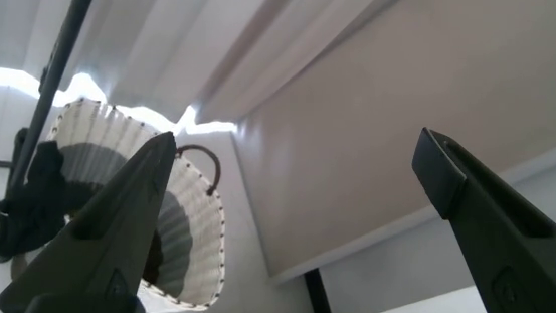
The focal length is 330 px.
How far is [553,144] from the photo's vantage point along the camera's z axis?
2.891 ft

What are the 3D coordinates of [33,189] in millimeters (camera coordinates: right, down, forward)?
(-406, 55, 524)

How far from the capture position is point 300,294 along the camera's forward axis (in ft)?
4.737

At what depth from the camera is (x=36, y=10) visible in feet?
2.720

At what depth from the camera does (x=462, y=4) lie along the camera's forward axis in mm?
1063

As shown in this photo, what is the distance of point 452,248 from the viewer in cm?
106.5

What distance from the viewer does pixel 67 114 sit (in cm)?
66.5

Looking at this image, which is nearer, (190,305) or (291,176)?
(190,305)

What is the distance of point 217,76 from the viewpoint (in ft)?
4.009

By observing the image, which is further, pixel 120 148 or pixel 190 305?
pixel 120 148

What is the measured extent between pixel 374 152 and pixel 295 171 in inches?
14.03

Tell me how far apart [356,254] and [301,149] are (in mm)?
477

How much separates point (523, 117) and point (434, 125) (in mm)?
234

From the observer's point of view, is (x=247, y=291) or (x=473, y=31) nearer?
(x=473, y=31)

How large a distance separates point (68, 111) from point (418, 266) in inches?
44.87

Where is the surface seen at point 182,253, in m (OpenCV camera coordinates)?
(-0.258, 0.260, 0.874)

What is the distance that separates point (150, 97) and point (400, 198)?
38.13 inches

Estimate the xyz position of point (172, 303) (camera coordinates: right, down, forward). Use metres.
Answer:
(-0.201, 0.279, 0.615)

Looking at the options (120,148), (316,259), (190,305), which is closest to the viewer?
(190,305)

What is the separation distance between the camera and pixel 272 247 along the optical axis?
1.401 metres

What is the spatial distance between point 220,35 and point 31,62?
580mm

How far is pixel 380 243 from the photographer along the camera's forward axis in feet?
4.011

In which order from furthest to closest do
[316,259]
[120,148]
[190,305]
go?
1. [316,259]
2. [120,148]
3. [190,305]
